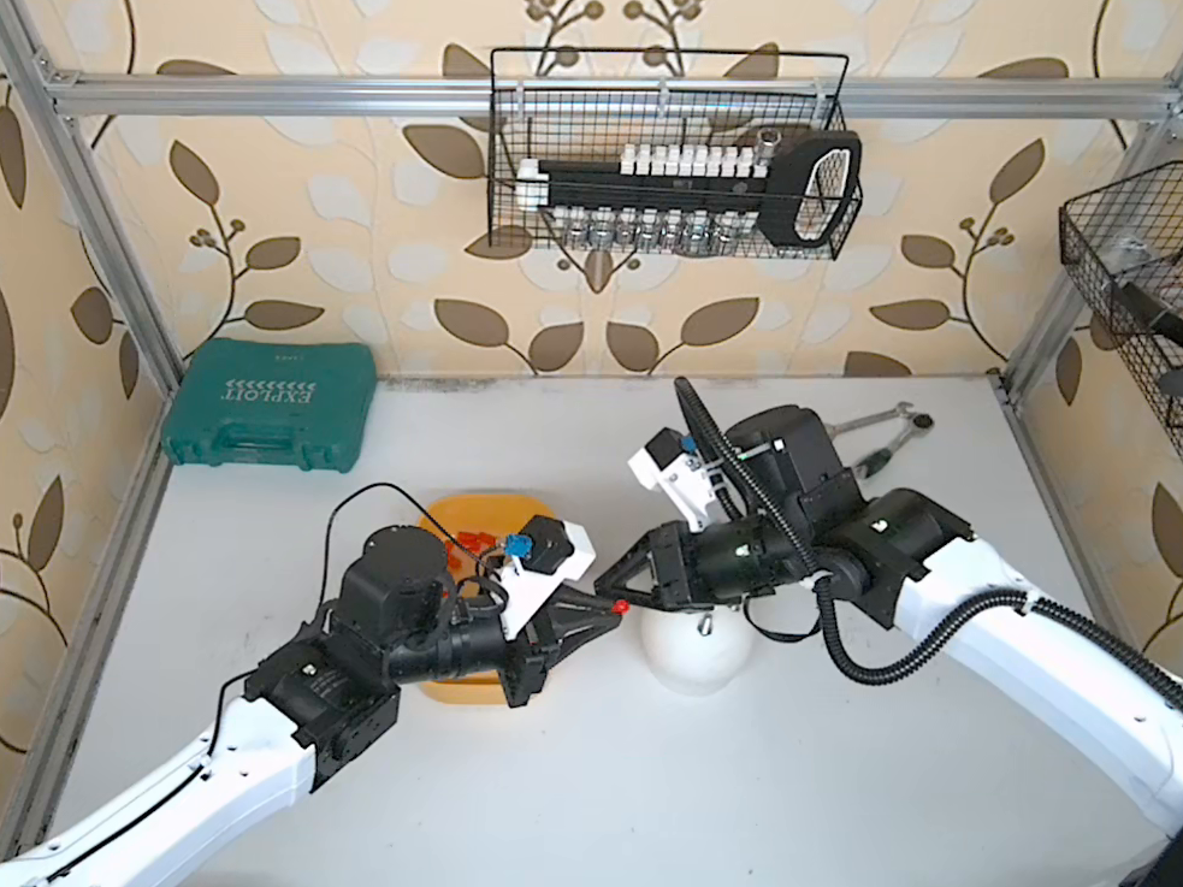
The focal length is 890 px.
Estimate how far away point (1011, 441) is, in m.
1.161
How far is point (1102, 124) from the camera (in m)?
0.979
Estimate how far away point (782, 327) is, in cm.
120.3
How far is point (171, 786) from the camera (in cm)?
49.3
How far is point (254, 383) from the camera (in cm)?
115.8
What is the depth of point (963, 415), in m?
1.197
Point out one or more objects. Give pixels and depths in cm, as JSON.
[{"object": "socket set holder rail", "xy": [803, 185], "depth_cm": 85.0}, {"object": "green plastic tool case", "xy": [312, 406], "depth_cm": 113.4}]
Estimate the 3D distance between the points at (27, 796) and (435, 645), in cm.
58.0
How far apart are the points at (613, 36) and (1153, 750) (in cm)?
78.0
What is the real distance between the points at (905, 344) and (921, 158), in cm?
29.3
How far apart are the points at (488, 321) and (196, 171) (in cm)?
39.6
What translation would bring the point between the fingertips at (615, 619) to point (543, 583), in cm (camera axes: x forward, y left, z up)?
-8.9, 5.8, 4.0
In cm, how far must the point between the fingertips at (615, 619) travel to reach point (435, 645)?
15.8
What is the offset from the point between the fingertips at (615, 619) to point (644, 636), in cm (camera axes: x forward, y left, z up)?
20.8, -4.7, -5.3
